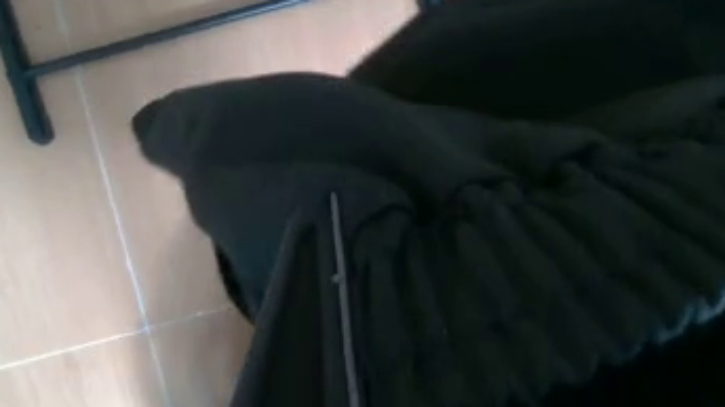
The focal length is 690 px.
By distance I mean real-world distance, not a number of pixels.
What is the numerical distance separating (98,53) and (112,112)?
106 millimetres

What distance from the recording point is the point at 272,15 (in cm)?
127.7

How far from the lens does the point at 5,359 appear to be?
1.194m

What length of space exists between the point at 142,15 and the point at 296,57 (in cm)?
28.4

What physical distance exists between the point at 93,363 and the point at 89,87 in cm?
50.2

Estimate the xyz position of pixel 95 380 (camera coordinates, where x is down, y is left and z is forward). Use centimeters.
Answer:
(32.4, 48.8, 121.9)

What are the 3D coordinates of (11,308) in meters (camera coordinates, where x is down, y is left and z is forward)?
(0.190, 0.636, 1.200)

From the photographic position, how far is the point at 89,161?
122.6cm

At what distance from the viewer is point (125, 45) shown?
1.228 metres

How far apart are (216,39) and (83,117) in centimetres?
27.7

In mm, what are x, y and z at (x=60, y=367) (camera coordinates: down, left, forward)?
(299, 552, 1210)

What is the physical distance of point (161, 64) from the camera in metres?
1.245

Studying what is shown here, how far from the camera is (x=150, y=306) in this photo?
124.2 centimetres

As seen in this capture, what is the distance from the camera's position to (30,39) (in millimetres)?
1205

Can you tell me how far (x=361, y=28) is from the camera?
51.30 inches

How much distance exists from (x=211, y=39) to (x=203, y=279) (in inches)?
17.20

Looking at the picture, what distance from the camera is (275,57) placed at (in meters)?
1.273

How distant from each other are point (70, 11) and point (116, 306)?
0.534 m
